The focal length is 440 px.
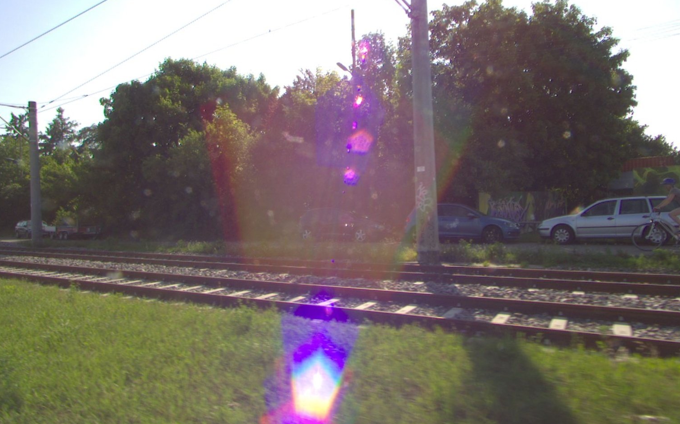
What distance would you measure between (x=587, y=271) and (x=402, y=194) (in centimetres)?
1022

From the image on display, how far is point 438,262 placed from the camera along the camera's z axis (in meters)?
10.8

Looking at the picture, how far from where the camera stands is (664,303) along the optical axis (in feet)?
18.9

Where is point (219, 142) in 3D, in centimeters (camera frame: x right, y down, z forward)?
(-660, -368, 2404)

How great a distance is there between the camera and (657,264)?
28.7 ft

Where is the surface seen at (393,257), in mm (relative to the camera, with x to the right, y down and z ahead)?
(1364, 1110, 11245)

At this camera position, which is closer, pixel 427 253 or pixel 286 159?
pixel 427 253

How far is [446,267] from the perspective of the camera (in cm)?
963

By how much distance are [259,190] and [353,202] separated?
5371 millimetres

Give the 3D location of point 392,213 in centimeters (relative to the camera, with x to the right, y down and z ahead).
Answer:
(247, 6, 2095)

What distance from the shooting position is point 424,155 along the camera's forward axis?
1087cm

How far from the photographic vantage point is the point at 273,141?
25532 millimetres

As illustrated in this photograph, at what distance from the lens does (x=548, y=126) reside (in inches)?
998

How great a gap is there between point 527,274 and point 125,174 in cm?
2978

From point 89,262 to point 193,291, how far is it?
23.7ft

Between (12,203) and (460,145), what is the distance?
159ft

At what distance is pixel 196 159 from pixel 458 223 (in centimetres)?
1423

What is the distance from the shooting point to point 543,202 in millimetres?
30472

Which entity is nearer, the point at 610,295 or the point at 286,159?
the point at 610,295

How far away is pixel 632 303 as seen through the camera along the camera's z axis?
236 inches

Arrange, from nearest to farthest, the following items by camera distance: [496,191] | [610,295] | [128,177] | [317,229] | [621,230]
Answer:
[610,295] → [621,230] → [317,229] → [496,191] → [128,177]

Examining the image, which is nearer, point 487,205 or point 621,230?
point 621,230

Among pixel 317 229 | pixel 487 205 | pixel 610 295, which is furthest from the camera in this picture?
pixel 487 205
